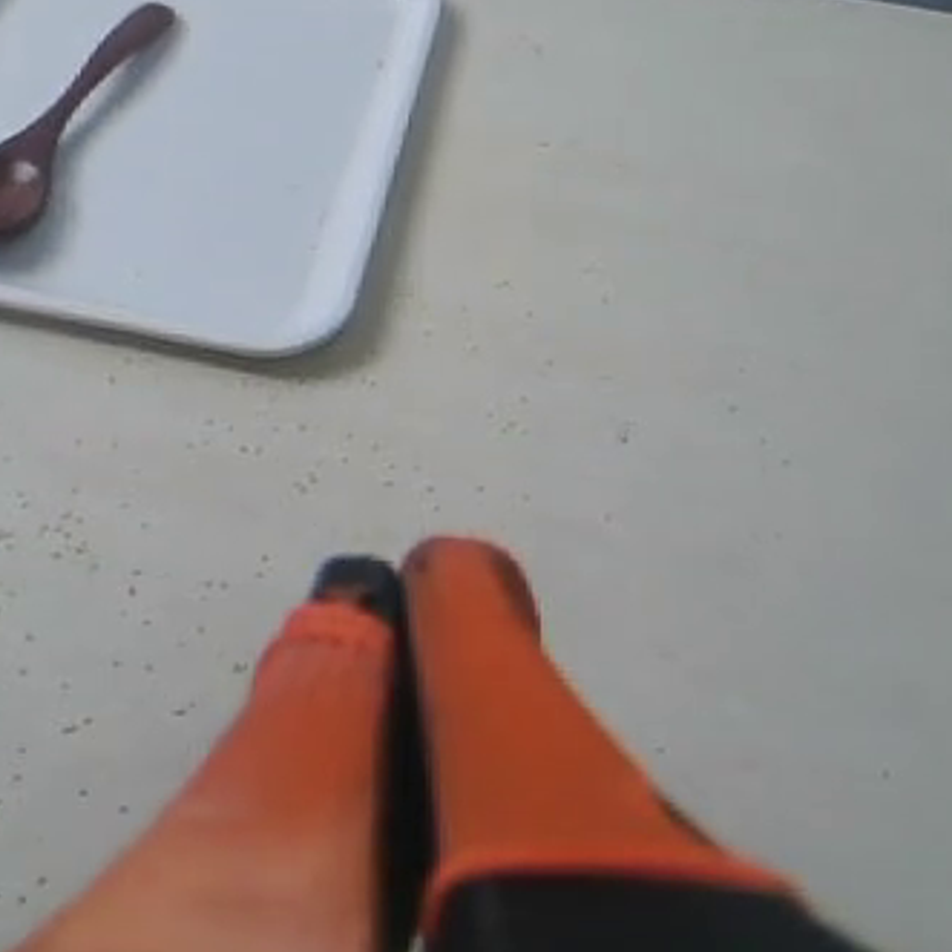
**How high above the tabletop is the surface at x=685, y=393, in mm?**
0 millimetres

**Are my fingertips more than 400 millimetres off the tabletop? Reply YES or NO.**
NO

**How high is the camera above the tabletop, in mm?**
332 millimetres

